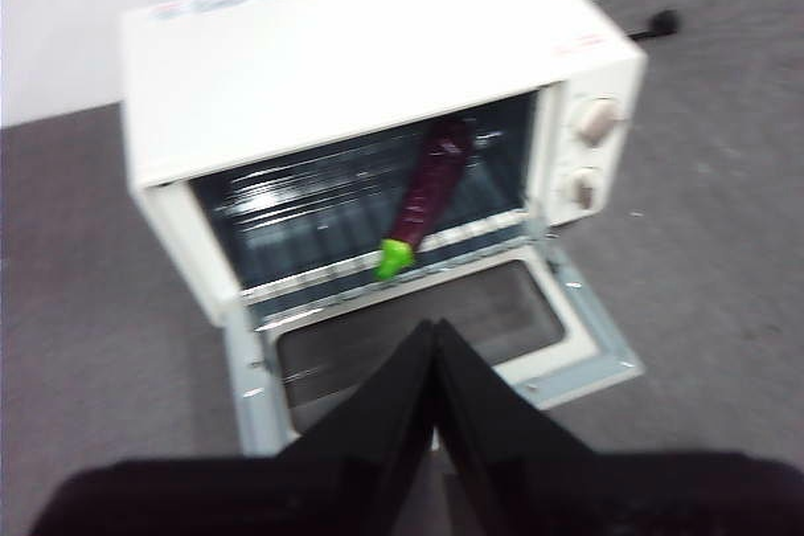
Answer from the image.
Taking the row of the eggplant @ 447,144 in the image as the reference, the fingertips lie below it.
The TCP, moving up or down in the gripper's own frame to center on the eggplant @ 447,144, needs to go 2 inches down.
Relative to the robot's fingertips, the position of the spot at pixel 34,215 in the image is higher.
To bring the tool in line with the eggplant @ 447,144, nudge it right.
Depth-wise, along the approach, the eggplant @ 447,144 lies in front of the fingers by 15 inches.
